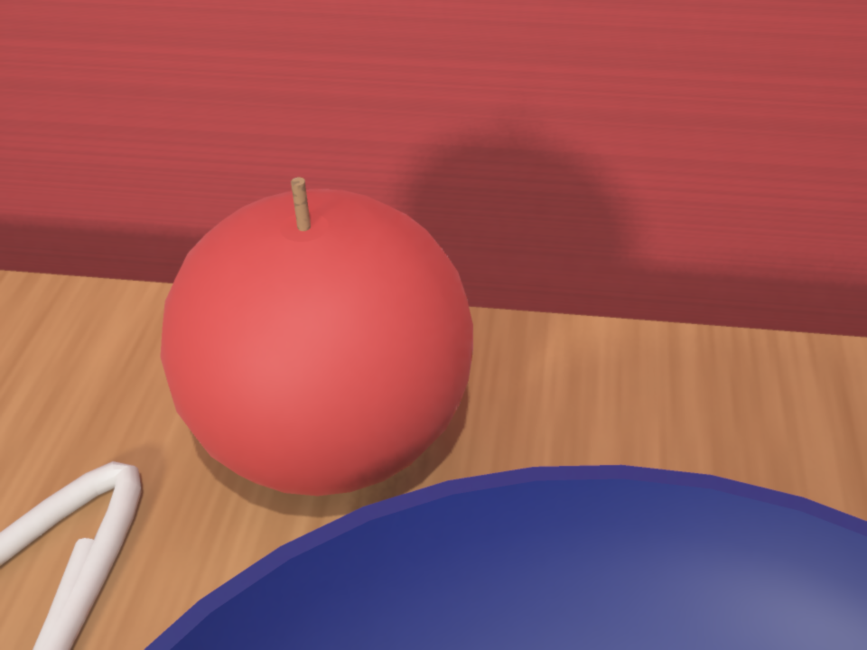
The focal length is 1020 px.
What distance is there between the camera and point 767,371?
9.44 inches

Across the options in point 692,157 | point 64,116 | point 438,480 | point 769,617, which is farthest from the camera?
point 64,116

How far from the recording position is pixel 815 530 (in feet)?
0.53

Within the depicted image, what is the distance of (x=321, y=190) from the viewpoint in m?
0.21

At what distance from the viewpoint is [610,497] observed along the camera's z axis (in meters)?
0.17

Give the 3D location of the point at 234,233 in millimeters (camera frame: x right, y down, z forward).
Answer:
(-37, -17, 191)

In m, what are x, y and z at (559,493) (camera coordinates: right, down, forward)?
(0.021, 0.028, 0.169)

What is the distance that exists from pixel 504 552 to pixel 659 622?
0.094ft

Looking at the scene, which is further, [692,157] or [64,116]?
[64,116]

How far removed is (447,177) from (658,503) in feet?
0.51

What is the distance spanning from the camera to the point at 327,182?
0.31 m

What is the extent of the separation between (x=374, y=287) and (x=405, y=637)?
0.06 m

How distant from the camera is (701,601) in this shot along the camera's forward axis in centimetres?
17.0

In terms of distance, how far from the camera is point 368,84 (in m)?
0.28

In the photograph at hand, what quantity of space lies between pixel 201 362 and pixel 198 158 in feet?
0.46

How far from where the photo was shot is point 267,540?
20.8 cm

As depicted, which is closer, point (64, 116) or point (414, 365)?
point (414, 365)

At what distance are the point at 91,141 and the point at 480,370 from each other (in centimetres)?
15.0

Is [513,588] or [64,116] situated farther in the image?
[64,116]

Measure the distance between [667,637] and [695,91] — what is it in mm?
155

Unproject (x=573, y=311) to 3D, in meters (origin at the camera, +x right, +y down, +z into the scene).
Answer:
(0.045, -0.005, 0.329)

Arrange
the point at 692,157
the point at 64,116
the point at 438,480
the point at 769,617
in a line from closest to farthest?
the point at 769,617 → the point at 438,480 → the point at 692,157 → the point at 64,116

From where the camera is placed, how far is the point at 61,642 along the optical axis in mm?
186
